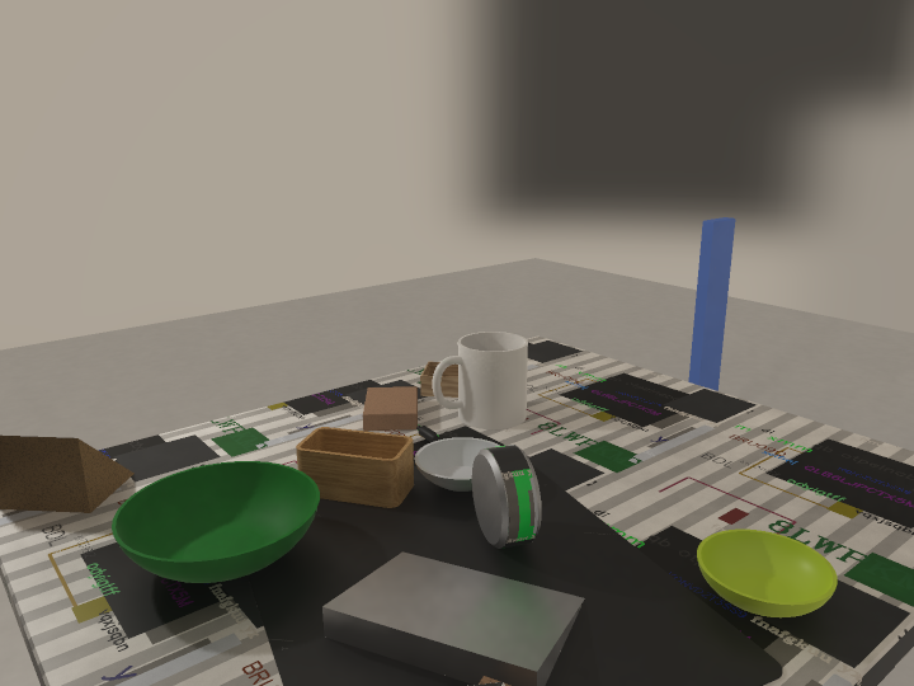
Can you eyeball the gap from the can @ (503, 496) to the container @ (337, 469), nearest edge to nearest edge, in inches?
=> 3in
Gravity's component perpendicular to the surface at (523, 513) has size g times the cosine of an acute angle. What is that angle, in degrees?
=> 83 deg
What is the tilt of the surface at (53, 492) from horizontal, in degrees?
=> 90 deg
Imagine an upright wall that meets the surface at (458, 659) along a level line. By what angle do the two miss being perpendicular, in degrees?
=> 90 deg
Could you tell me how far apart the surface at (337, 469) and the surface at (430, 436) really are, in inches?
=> 6in
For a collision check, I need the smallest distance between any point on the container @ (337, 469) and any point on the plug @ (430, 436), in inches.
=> 4in
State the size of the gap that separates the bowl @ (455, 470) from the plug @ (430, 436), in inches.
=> 2in
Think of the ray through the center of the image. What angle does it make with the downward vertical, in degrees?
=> 73 deg
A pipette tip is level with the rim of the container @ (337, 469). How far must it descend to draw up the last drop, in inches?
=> 2in
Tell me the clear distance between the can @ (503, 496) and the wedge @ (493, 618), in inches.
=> 1in
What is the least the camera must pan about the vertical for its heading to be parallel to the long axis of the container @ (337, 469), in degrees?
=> 74 deg
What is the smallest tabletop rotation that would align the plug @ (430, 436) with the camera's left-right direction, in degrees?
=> 56 deg
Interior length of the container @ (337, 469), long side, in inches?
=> 4in
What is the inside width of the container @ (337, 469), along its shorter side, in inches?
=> 2in
